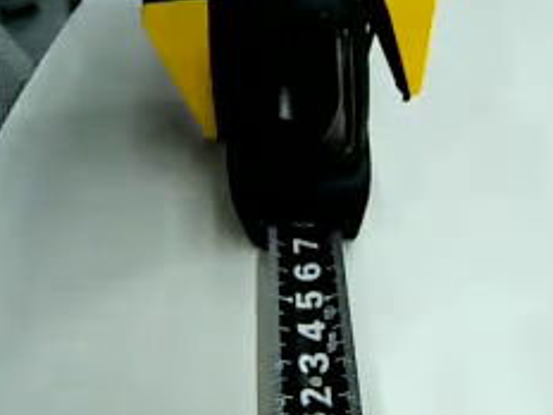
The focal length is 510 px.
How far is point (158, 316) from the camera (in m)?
0.156
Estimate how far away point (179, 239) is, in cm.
17.7
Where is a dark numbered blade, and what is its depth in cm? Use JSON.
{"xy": [313, 382], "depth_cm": 12.8}
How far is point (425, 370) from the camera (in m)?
0.143
